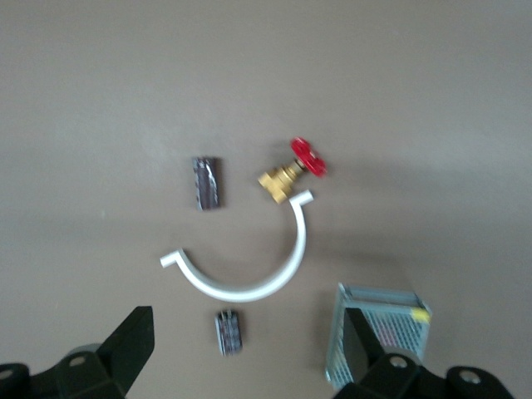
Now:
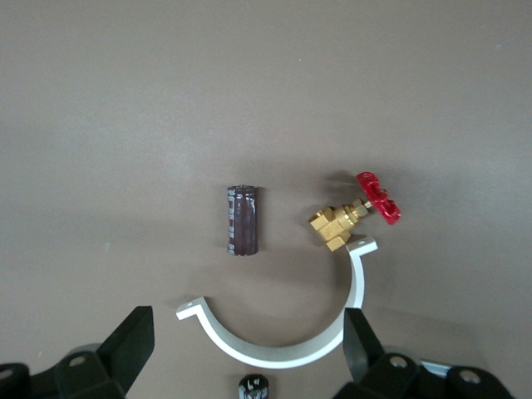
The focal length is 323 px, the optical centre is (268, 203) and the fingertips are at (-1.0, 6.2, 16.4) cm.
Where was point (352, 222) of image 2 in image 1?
[291, 179]
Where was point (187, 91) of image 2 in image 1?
[156, 86]
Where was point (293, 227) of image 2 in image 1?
[247, 186]
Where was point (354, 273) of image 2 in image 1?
[296, 220]
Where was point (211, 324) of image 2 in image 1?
[189, 269]
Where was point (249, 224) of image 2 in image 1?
[211, 187]
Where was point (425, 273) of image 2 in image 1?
[355, 217]
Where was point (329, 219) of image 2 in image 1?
[273, 178]
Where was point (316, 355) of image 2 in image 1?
[276, 288]
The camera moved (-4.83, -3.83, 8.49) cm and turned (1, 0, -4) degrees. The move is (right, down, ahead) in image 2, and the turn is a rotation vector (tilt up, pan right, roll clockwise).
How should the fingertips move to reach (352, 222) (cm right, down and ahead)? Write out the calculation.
Match in image 1: (291, 179)
Lens distortion: small
Corrected for the turn = (291, 179) rotated by (-1, 0, 4) degrees = (292, 186)
Shift in x = 292 - 352 = -60 px
Pixels from centre = 292 - 268 = 24 px
Depth = (focal length × move right - pixels from centre × move ahead) / shift = (323 × (-4.83) - 24 × 8.49) / (-60) = (-1560.09 - 203.76) / (-60) = -1763.85 / (-60) = 29.4 cm
Right of the camera = (x - centre x) × depth / focal length = (352 - 268) × 29.4 / 323 = 7.6 cm
Down from the camera = (y - centre y) × depth / focal length = (222 - 203) × 29.4 / 323 = 1.7 cm
From the fingertips = (right, down, depth) - fingertips = (7.6, 1.7, 29.4) - (-1.0, 6.2, 16.4) = (8.6, -4.5, 13.0) cm
Is that point where the fingertips would close? no
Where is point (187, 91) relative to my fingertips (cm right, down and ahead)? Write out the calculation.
Match in image 1: (156, 86)
Lens distortion: small
Corrected for the turn = (156, 86) rotated by (-1, 0, 4) degrees = (165, 85)
Shift in x = 165 - 187 = -22 px
Pixels from centre = 165 - 268 = -103 px
Depth = (focal length × move right - pixels from centre × move ahead) / shift = (323 × (-4.83) - (-103) × 8.49) / (-22) = (-1560.09 - (-874.47)) / (-22) = -685.62 / (-22) = 31.2 cm
Right of the camera = (x - centre x) × depth / focal length = (187 - 268) × 31.2 / 323 = -7.8 cm
Down from the camera = (y - centre y) × depth / focal length = (91 - 203) × 31.2 / 323 = -10.8 cm
From the fingertips = (right, down, depth) - fingertips = (-7.8, -10.8, 31.2) - (-1.0, 6.2, 16.4) = (-6.8, -17.0, 14.8) cm
Is that point where the fingertips would close? no
